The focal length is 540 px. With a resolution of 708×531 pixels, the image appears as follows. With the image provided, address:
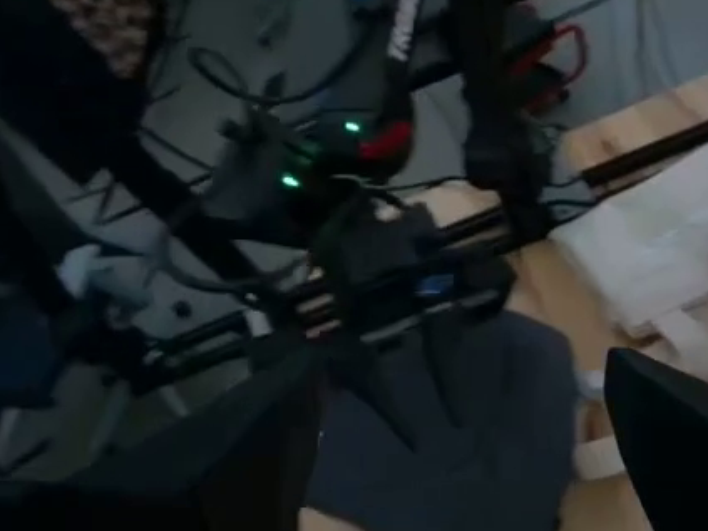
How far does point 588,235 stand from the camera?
0.62 metres

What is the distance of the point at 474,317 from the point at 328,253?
117mm

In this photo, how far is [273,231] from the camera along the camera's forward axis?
36.2 centimetres

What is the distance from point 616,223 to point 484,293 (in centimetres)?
33.0

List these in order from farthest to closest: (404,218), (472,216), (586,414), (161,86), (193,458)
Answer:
(161,86) → (472,216) → (586,414) → (404,218) → (193,458)

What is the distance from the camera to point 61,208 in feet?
5.06

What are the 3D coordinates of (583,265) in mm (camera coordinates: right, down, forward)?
(267, 0, 603)

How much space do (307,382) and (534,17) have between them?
88.01 inches

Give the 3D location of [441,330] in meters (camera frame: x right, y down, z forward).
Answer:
(0.058, 0.043, 0.353)

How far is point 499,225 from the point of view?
0.71 m

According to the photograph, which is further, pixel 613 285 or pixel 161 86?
pixel 161 86

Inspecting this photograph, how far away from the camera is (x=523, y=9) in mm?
2073

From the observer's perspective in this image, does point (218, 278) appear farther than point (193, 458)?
Yes

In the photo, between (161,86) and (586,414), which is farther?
(161,86)

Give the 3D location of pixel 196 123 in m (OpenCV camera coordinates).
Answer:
(-0.924, -0.848, 3.365)

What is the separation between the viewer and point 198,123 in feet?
11.00

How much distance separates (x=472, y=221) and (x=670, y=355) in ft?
1.01

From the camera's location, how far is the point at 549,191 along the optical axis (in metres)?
0.69

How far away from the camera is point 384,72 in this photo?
1.323 feet

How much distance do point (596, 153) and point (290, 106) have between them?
50.0 cm

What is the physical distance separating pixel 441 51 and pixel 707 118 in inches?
16.05

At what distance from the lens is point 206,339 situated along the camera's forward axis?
2.772ft

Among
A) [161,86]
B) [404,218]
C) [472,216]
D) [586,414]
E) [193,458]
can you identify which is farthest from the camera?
[161,86]
